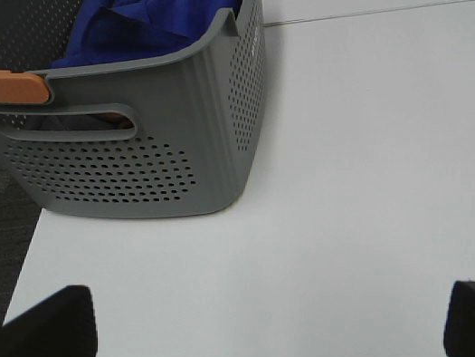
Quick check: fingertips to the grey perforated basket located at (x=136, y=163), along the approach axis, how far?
That'd be 28.0 cm.
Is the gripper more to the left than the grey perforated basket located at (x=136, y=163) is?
no
